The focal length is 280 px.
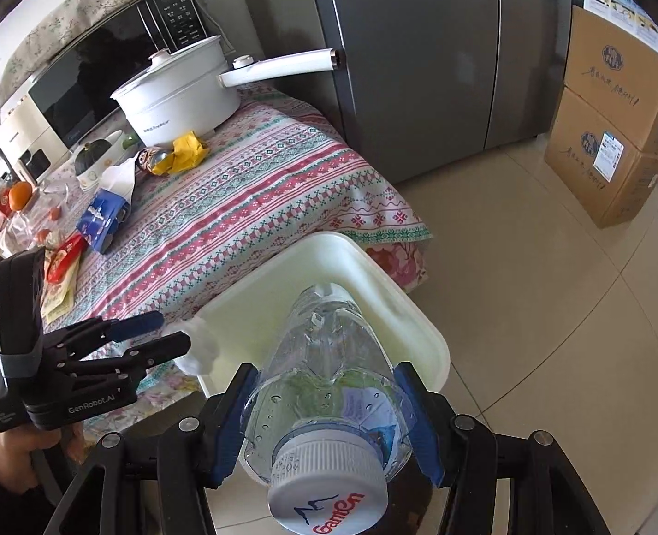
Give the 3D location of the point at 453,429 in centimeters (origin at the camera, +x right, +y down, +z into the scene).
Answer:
(3.7, 4.7, 6.8)

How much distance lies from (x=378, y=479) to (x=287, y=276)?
293 mm

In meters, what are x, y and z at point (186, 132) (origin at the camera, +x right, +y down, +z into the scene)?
(-0.248, -0.246, 0.419)

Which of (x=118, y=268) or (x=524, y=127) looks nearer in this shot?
(x=118, y=268)

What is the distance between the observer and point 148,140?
421 mm

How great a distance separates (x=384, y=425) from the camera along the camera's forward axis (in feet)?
0.276

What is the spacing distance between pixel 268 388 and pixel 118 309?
0.288m

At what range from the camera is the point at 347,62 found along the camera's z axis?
15.02 inches

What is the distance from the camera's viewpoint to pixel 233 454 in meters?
0.073

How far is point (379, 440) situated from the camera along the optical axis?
0.081 m

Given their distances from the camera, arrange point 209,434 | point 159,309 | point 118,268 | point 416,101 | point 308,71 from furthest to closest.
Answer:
point 416,101, point 308,71, point 118,268, point 159,309, point 209,434

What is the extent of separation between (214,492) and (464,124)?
996mm

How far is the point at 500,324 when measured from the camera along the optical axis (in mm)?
480

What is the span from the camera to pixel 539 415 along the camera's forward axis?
0.369 m

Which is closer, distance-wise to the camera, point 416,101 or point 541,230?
point 416,101

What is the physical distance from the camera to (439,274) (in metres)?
0.558

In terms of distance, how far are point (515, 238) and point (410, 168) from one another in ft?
1.003
